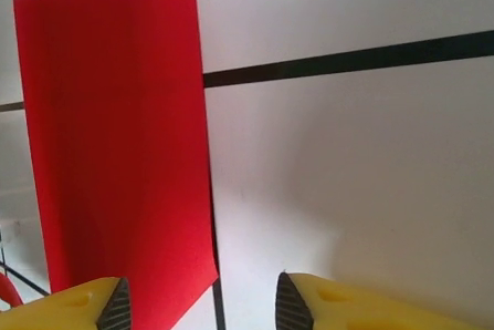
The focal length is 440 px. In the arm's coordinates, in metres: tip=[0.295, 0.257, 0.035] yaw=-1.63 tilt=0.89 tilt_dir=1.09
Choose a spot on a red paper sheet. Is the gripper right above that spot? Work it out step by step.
Red paper sheet: at (109, 42)
Where the gripper would land: (275, 265)
Error right in the picture: about -0.067 m
Error up in the picture: about 0.058 m
Picture right, in the arm's axes = (cos(yaw), sin(yaw)) = (cos(-1.63), sin(-1.63)) = (-0.059, -0.998)
Picture up, in the arm's axes = (-sin(yaw), cos(yaw)) = (0.998, -0.059)
Move = error right * picture right + error up * picture up = -0.067 * (-0.059, -0.998) + 0.058 * (0.998, -0.059) = (0.062, 0.063) m
New position = tip + move = (0.295, 0.257) + (0.062, 0.063) = (0.357, 0.320) m
Length of the move = sqrt(0.062^2 + 0.063^2) = 0.088 m
Lined up (within 0.02 m)? 0.088 >= 0.02, so no
